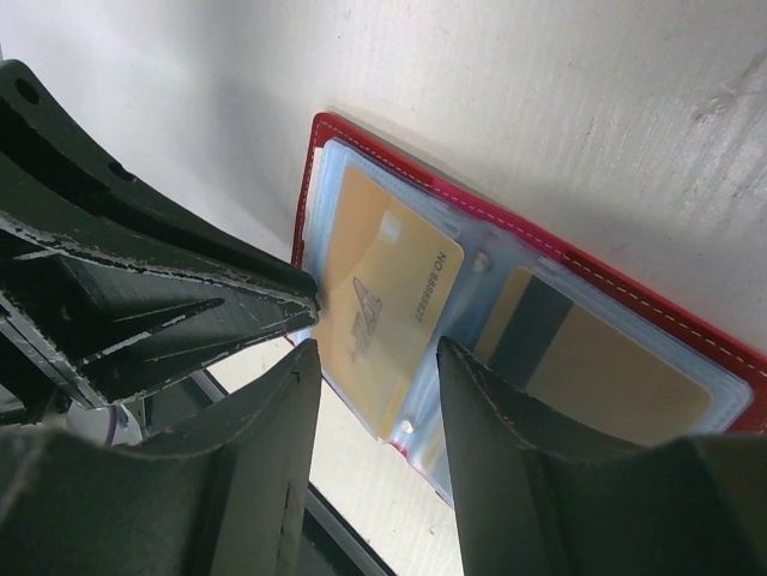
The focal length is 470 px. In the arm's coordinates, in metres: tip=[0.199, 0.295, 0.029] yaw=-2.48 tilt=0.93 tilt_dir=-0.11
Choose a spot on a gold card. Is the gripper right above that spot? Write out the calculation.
Gold card: at (392, 267)
Going straight down, the gripper lands at: (397, 342)
Gap right in the image ~ -0.002 m
Gap up in the image ~ 0.025 m
Image right, in the arm's axes = (cos(yaw), sin(yaw)) = (cos(-2.48), sin(-2.48)) = (-0.789, -0.614)
Image up, in the arm's axes = (-sin(yaw), cos(yaw)) = (0.614, -0.789)
Move = gap right * image right + gap up * image up = -0.002 * (-0.789, -0.614) + 0.025 * (0.614, -0.789) = (0.017, -0.018) m
Goal = tip + move = (0.199, 0.295) + (0.017, -0.018) = (0.216, 0.277) m
Length of the move = sqrt(0.017**2 + (-0.018)**2) = 0.025 m
Lined up (within 0.02 m)? 0.025 >= 0.02, so no
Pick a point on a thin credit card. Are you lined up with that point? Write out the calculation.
Thin credit card: at (542, 341)
Going straight down, the gripper lands at: (397, 342)
Gap right in the image ~ 0.046 m
Gap up in the image ~ 0.012 m
Image right, in the arm's axes = (cos(yaw), sin(yaw)) = (cos(-2.48), sin(-2.48)) = (-0.789, -0.614)
Image up, in the arm's axes = (-sin(yaw), cos(yaw)) = (0.614, -0.789)
Move = gap right * image right + gap up * image up = 0.046 * (-0.789, -0.614) + 0.012 * (0.614, -0.789) = (-0.029, -0.038) m
Goal = tip + move = (0.199, 0.295) + (-0.029, -0.038) = (0.170, 0.257) m
Length of the move = sqrt((-0.029)**2 + (-0.038)**2) = 0.048 m
Lined up (within 0.02 m)? 0.048 >= 0.02, so no
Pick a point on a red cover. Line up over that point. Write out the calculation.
Red cover: at (699, 335)
Going straight down, the gripper lands at: (397, 342)
Gap right in the image ~ 0.080 m
Gap up in the image ~ 0.021 m
Image right, in the arm's axes = (cos(yaw), sin(yaw)) = (cos(-2.48), sin(-2.48)) = (-0.789, -0.614)
Image up, in the arm's axes = (-sin(yaw), cos(yaw)) = (0.614, -0.789)
Move = gap right * image right + gap up * image up = 0.080 * (-0.789, -0.614) + 0.021 * (0.614, -0.789) = (-0.050, -0.066) m
Goal = tip + move = (0.199, 0.295) + (-0.050, -0.066) = (0.149, 0.229) m
Length of the move = sqrt((-0.050)**2 + (-0.066)**2) = 0.083 m
Lined up before moving (within 0.02 m)? 0.083 >= 0.02, so no
